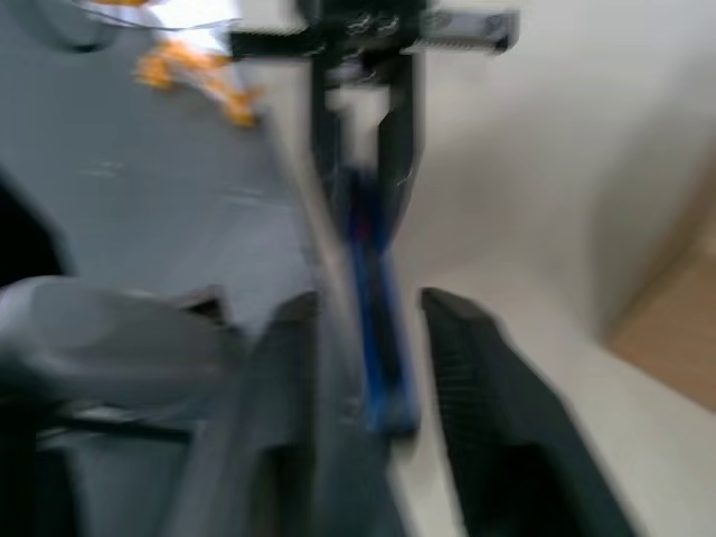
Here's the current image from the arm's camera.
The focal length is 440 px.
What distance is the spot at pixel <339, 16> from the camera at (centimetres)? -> 15.6
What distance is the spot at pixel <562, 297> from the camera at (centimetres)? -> 17.1
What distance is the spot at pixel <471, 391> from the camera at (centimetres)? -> 6.9
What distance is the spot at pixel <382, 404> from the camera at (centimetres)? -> 13.4
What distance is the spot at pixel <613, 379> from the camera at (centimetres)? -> 15.3
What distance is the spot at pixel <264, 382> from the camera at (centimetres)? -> 6.7
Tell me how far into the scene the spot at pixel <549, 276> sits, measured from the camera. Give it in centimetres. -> 17.6
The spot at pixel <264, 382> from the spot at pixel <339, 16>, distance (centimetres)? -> 13.8
